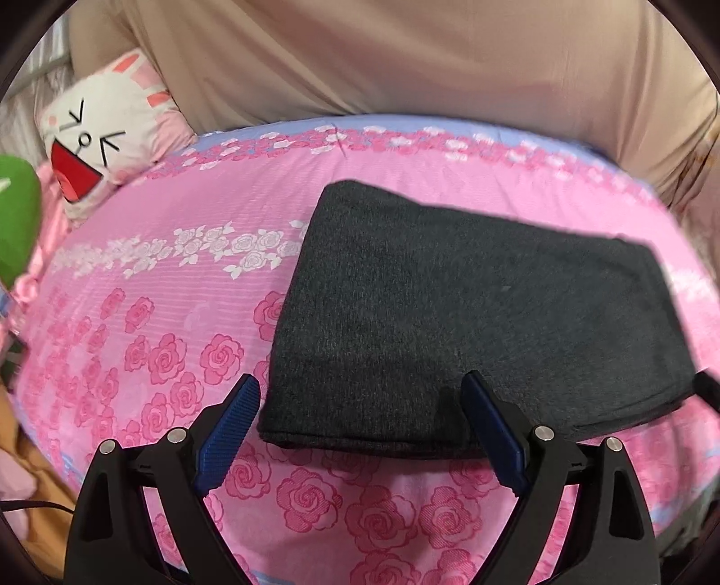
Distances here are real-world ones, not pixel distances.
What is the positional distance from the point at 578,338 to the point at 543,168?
356 millimetres

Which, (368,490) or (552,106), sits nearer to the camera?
(368,490)

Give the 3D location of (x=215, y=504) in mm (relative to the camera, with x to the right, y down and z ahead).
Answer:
(-83, 115, 109)

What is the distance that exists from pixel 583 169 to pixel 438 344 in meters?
0.528

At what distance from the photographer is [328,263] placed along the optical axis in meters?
0.192

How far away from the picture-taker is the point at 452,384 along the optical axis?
0.445 feet

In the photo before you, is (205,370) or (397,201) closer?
(205,370)

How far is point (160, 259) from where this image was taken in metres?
0.235

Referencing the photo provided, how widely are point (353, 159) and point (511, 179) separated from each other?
0.223 metres

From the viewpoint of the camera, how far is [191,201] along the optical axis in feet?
1.003

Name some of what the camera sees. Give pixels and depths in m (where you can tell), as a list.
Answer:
- black cable [41, 506]
- green cushion [14, 216]
- pink rose bedsheet [158, 315]: 0.192 m
- white rabbit-face pillow [99, 140]

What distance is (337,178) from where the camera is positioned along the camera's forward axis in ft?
1.016

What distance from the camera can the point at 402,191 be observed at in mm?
287

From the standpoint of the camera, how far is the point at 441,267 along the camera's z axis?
0.192 meters

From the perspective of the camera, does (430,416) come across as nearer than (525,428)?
No

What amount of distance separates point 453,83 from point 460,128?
0.094m

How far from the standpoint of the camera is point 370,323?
0.521 feet

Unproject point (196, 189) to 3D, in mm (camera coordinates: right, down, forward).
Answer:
(-240, -162, 327)
